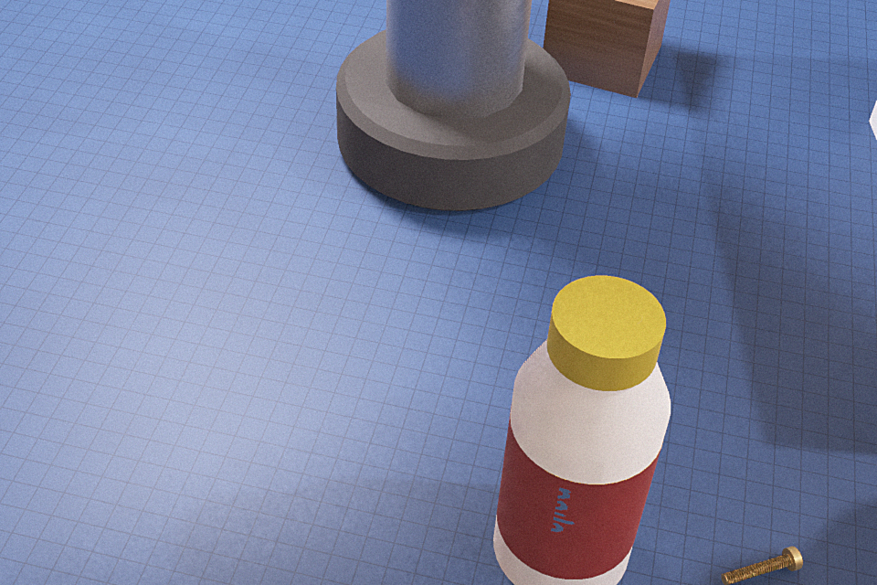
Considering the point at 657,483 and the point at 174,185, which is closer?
the point at 657,483

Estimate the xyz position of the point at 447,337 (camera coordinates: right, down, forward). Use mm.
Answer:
(3, 17, 452)

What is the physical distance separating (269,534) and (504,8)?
21.7 centimetres

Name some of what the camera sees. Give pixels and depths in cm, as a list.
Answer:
- bottle (583,438): 31.8 cm

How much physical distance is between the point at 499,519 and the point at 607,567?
0.036 meters

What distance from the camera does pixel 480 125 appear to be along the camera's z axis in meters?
0.488

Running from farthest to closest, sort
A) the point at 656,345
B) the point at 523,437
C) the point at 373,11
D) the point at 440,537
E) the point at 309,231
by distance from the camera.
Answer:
the point at 373,11 > the point at 309,231 > the point at 440,537 > the point at 523,437 > the point at 656,345

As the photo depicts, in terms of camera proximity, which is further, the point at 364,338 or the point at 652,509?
the point at 364,338

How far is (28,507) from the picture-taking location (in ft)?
1.283

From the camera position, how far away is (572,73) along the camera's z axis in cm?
56.9

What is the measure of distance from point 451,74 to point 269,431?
0.161 m

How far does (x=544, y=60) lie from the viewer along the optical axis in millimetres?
522

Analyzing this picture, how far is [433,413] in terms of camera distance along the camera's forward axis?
42.6 centimetres

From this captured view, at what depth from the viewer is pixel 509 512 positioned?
0.360 m

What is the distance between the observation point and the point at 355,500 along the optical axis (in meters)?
0.398

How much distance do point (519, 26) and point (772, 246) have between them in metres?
0.140

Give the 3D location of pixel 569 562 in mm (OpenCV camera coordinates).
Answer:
(39, 81, 357)

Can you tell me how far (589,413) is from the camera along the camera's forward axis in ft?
1.034
